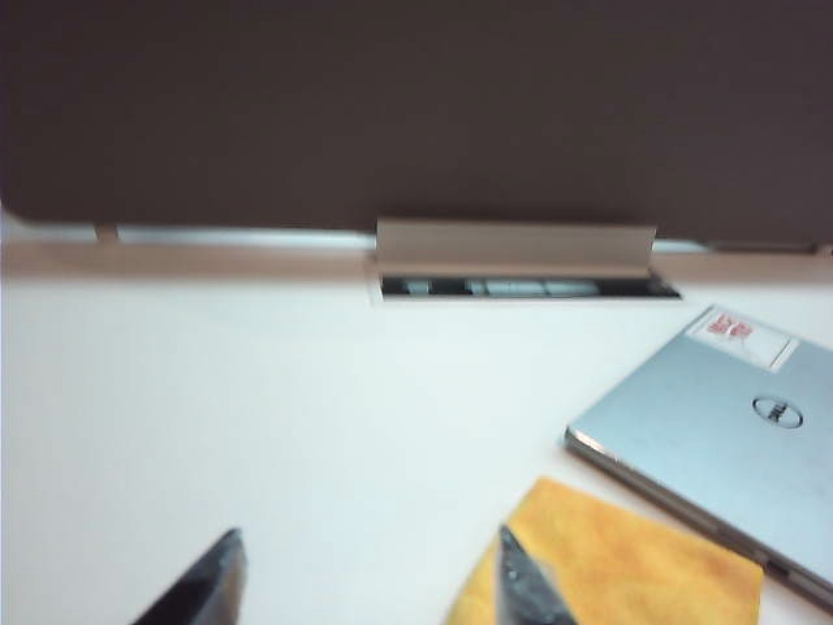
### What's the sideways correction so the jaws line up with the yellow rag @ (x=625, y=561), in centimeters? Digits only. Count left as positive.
-12.8

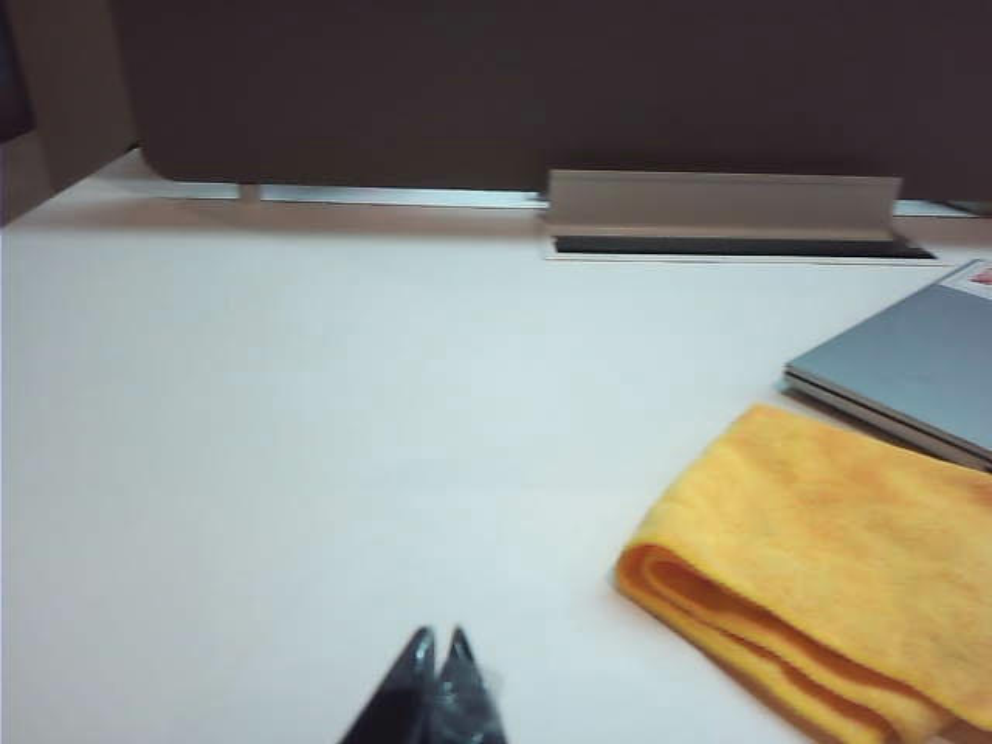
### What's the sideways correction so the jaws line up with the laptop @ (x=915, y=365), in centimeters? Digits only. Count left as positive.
-26.4

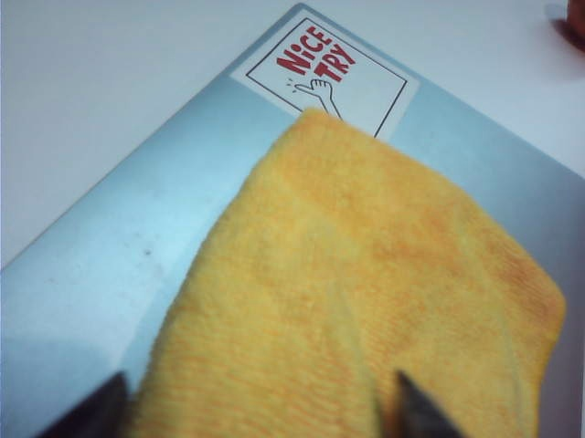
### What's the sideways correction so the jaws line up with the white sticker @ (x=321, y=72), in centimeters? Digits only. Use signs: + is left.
-2.0

